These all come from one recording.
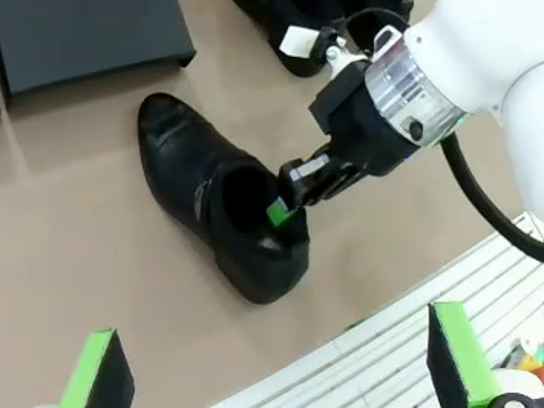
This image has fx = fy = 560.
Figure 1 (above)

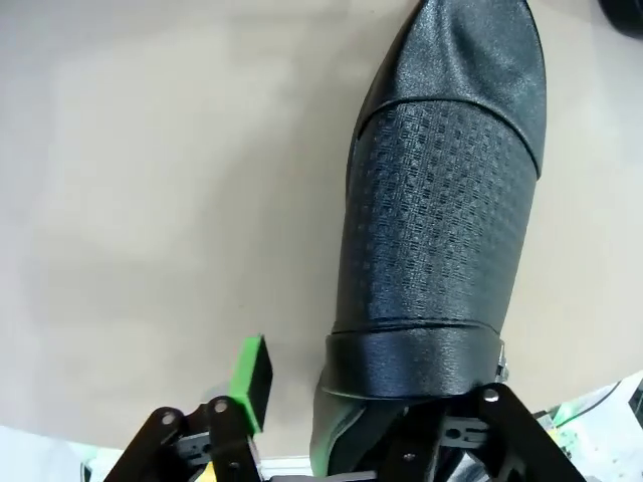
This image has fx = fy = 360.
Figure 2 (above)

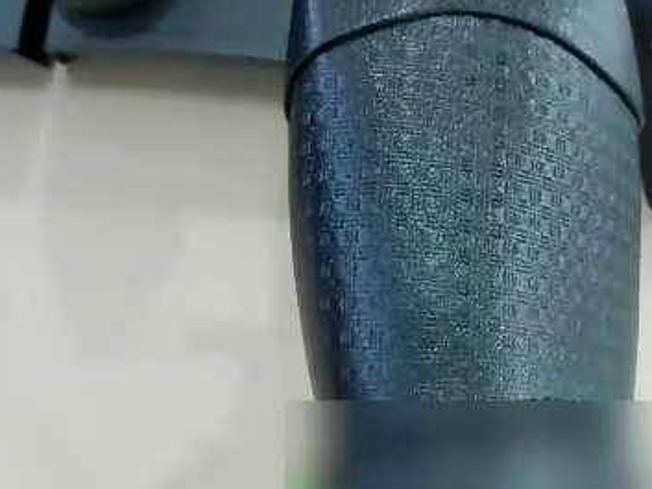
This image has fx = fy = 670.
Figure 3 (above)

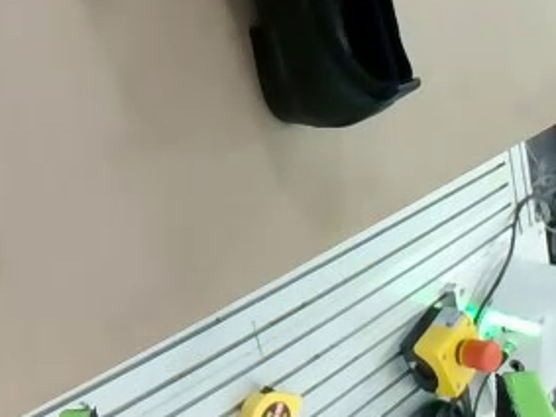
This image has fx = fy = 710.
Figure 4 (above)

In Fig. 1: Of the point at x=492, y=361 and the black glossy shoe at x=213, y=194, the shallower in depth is the black glossy shoe at x=213, y=194.
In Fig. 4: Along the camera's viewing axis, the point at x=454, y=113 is 64 cm out.
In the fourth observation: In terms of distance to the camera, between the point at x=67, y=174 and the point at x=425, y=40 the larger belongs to the point at x=425, y=40.
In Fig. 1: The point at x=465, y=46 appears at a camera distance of 38 cm.
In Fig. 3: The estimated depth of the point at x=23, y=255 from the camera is 35 cm.
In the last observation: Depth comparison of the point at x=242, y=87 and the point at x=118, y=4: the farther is the point at x=242, y=87.
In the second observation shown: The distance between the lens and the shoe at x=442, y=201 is 12 cm.
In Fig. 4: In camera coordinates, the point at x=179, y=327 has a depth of 45 cm.
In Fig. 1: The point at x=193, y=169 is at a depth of 54 cm.
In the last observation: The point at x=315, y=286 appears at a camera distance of 72 cm.
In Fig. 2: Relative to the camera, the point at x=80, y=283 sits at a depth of 18 cm.
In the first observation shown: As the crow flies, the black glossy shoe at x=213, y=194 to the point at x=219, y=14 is 32 cm.
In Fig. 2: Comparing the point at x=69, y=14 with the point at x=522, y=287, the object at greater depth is the point at x=522, y=287.
